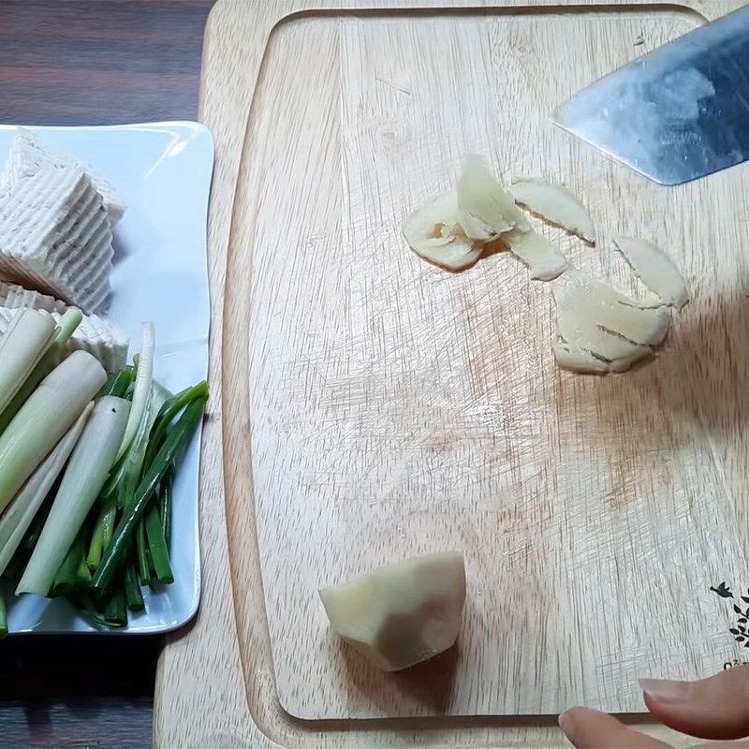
Q1. Grasp planning: width of the peeled ginger chunk at pixel (x=400, y=609)?
(A) 101 millimeters
(B) 40 millimeters
(C) 63 millimeters
(D) 25 millimeters
A1. B

Q2. how wide the scallion white stalk at pixel (x=76, y=492) is?
A2. 11 millimeters

Q3. What is the longest dimension of the green onion at pixel (x=147, y=491)?
(A) 9 millimeters
(B) 67 millimeters
(C) 18 millimeters
(D) 34 millimeters
A3. B

Q4. Give me a length estimate for the scallion white stalk at pixel (x=76, y=492).
(A) 17 millimeters
(B) 64 millimeters
(C) 33 millimeters
(D) 123 millimeters
A4. B

